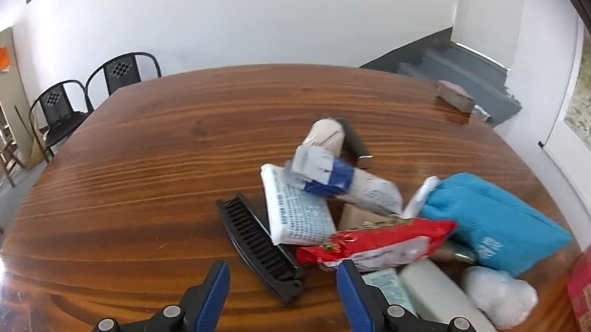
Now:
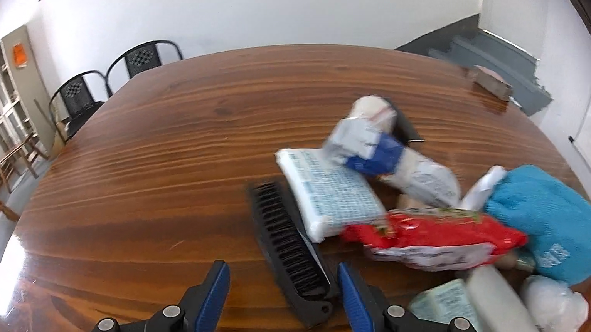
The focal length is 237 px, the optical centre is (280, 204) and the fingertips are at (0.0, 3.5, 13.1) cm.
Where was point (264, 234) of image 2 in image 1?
[237, 237]
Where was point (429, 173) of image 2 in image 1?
[376, 189]
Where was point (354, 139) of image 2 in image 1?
[313, 167]
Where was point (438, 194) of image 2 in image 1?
[385, 205]
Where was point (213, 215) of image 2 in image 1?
[193, 222]
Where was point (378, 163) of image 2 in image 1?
[333, 186]
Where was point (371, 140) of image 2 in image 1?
[327, 167]
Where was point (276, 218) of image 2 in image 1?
[246, 225]
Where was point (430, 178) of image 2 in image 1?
[377, 193]
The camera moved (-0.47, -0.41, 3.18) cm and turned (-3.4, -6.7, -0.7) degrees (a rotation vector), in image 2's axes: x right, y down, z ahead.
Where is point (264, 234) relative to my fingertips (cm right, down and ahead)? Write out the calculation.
In image 1: (237, 237)
Lens distortion: small
Corrected for the turn = (237, 237) rotated by (3.4, 6.7, 0.7) degrees = (265, 222)
Disparity in y = 222 - 234 = -12 px
Pixels from centre = 222 - 204 = 18 px
Depth = (focal length * move down - pixels from centre * move ahead) / disparity = (237 * (-0.41) - 18 * 3.18) / (-12) = (-97.17 - 57.24) / (-12) = -154.41 / (-12) = 12.9 cm
Right of the camera = (x - centre x) * depth / focal length = (264 - 280) * 12.9 / 237 = -0.9 cm
Down from the camera = (y - centre y) * depth / focal length = (234 - 204) * 12.9 / 237 = 1.6 cm
Offset = (right, down, depth) - fingertips = (-0.9, 1.6, 12.9) - (0.0, 3.5, 13.1) = (-0.9, -1.9, -0.2) cm
If I closed now, would that point be between the fingertips? no
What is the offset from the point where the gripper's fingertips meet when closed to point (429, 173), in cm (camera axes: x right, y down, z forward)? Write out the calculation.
In image 1: (376, 189)
Lens distortion: too large to triangulate
Depth by eye ≈ 13.9 cm
Right of the camera ≈ 10.2 cm
Down from the camera ≈ -2.2 cm
Offset = (right, down, depth) - fingertips = (10.2, -2.2, 13.9) - (0.0, 3.5, 13.1) = (10.2, -5.7, 0.8) cm
If I closed now, would that point be between the fingertips? no
